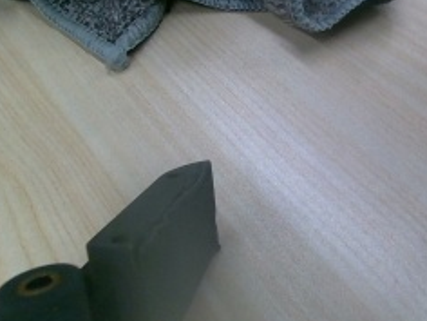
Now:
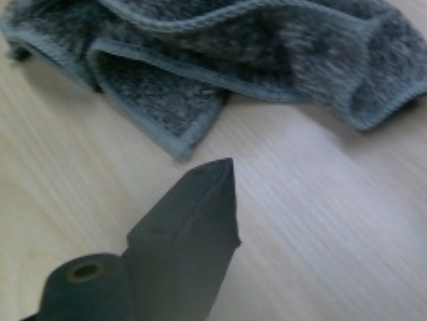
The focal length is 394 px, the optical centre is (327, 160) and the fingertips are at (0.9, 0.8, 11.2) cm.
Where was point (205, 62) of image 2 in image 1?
out of view
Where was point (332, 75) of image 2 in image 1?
out of view
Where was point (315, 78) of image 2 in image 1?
out of view
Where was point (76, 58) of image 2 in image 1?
out of view
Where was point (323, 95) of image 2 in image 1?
out of view
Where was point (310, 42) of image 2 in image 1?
out of view
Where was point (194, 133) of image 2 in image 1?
[131, 38]
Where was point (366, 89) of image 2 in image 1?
out of view
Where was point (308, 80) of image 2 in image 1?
out of view
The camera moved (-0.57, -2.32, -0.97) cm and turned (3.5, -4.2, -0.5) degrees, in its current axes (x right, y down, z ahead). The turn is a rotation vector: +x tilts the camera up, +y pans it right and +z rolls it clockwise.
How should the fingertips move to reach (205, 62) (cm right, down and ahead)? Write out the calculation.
Match in image 1: out of view, so can't triangulate
Depth by eye ≈ 15.1 cm
Right of the camera = (x - centre x) · depth / focal length = (205 - 327) · 15.1 / 394 = -4.7 cm
Down from the camera = (y - centre y) · depth / focal length = (62 - 160) · 15.1 / 394 = -3.8 cm
From the fingertips = (right, down, depth) - fingertips = (-4.7, -3.8, 15.1) - (0.9, 0.8, 11.2) = (-5.6, -4.6, 3.9) cm
Between the fingers? no
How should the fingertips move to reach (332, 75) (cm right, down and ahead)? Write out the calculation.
Match in image 1: out of view, so can't triangulate
Depth by eye ≈ 14.5 cm
Right of the camera = (x - centre x) · depth / focal length = (332 - 327) · 14.5 / 394 = 0.2 cm
Down from the camera = (y - centre y) · depth / focal length = (75 - 160) · 14.5 / 394 = -3.1 cm
From the fingertips = (right, down, depth) - fingertips = (0.2, -3.1, 14.5) - (0.9, 0.8, 11.2) = (-0.7, -3.9, 3.3) cm
Between the fingers? no
